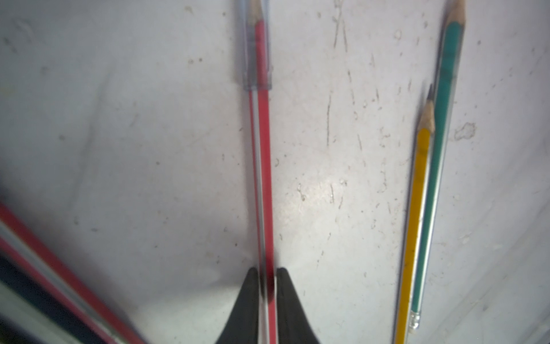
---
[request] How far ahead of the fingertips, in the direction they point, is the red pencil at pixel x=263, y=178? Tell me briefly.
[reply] I'd say 1cm.
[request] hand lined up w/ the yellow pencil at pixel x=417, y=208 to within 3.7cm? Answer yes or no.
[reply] No.
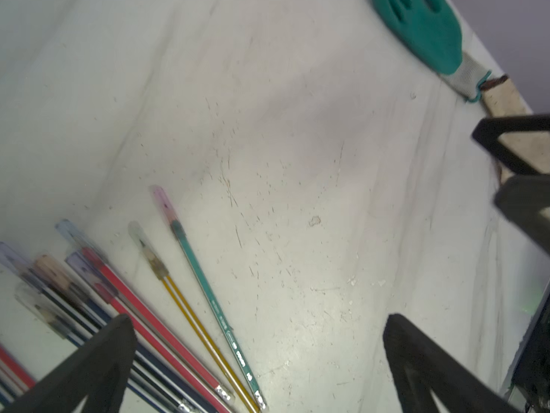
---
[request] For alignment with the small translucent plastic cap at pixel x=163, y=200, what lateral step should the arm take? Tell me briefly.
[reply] About 9cm to the left.
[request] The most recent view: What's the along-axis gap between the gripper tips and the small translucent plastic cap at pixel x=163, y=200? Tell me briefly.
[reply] That'd be 14cm.
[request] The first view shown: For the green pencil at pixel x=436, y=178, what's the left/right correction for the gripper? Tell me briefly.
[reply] 9cm to the right, approximately.
